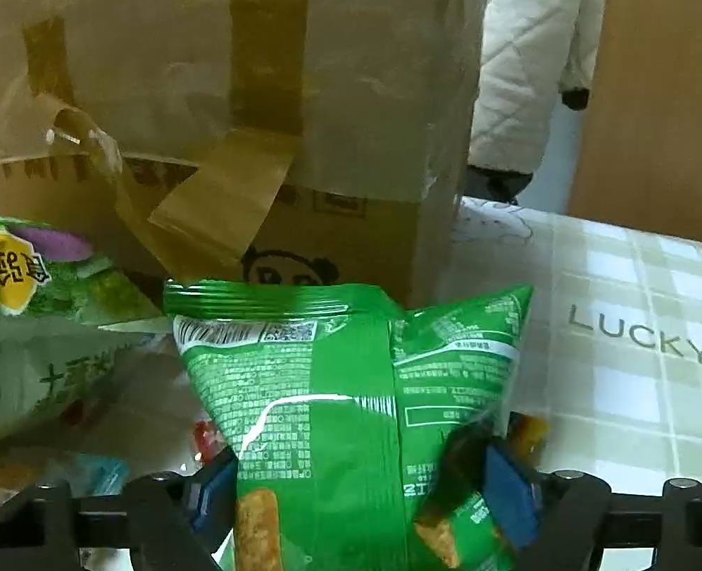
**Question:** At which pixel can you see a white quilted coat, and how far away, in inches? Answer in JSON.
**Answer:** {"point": [540, 11], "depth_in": 24.6}

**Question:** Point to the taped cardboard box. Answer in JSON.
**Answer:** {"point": [208, 46]}

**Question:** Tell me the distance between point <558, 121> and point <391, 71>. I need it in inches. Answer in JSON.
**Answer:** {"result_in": 28.2}

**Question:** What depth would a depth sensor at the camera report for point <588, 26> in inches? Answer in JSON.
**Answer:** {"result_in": 24.7}

